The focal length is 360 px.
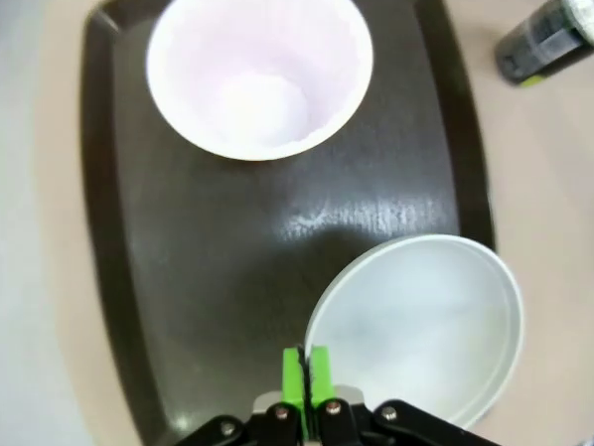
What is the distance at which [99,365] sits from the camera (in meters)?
0.244

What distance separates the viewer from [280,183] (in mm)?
250

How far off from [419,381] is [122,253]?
8.36 inches

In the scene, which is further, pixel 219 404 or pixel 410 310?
pixel 219 404

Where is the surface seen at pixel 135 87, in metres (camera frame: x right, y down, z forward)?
(-0.122, -0.103, 0.243)

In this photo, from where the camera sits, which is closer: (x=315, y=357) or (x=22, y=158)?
(x=315, y=357)

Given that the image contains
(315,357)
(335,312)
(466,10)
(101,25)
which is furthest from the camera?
(466,10)

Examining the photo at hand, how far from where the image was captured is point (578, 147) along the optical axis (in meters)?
0.267

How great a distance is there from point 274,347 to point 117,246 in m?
0.136

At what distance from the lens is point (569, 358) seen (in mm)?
271

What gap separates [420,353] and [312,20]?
16.9cm

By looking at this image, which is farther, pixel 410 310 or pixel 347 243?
pixel 347 243

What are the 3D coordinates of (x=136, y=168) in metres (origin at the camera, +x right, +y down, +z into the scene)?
(-0.117, -0.040, 0.244)

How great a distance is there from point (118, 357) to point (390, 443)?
0.214 meters

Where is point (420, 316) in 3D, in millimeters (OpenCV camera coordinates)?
(58, 43, 157)

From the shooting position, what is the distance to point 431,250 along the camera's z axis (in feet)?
0.483

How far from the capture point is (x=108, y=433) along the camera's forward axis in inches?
9.70

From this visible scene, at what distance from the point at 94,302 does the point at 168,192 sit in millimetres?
105

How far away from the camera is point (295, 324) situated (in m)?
0.252

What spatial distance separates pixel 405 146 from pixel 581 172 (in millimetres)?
194

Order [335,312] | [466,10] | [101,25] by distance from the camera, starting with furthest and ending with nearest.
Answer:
1. [466,10]
2. [101,25]
3. [335,312]

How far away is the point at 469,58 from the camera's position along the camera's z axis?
0.260 metres

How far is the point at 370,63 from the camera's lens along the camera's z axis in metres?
0.146
